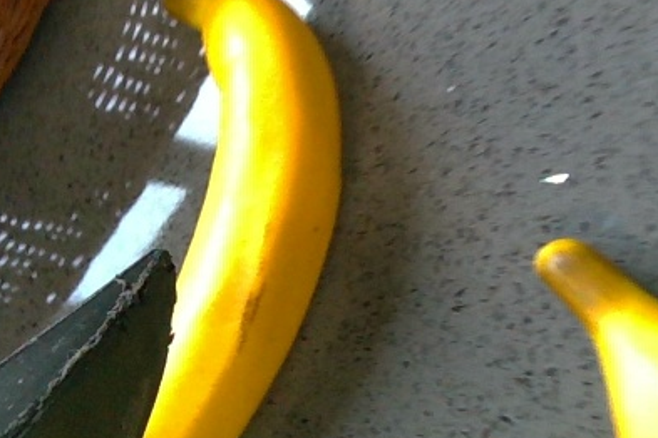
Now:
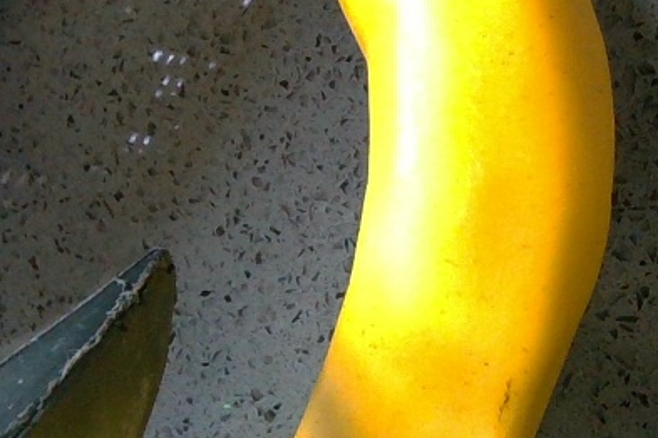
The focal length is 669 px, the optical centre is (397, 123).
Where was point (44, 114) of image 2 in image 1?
[44, 155]
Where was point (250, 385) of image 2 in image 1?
hidden
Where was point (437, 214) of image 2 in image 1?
[239, 157]
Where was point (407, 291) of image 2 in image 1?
[225, 193]
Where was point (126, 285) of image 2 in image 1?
on the gripper
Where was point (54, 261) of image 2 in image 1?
[42, 247]
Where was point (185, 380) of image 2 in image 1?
hidden
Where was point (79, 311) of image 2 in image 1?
on the gripper
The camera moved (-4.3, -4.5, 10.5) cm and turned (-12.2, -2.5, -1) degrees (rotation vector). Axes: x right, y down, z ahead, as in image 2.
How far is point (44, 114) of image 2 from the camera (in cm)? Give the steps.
In image 1: (44, 155)
Lens distortion: small
Corrected for the turn = (44, 155) rotated by (12.2, 2.5, 1) degrees = (77, 6)
Parallax in y = 6 - 114 = -108 px
Pixels from centre = 6 - 123 = -117 px
Depth = (focal length * move down - pixels from centre * move ahead) / parallax = (669 * (-4.5) - (-117) * 10.5) / (-108) = (-3010.5 - (-1228.5)) / (-108) = -1782 / (-108) = 16.5 cm
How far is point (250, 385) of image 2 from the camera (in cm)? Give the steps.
In image 1: hidden, so can't triangulate
Estimated depth ~ 14.3 cm
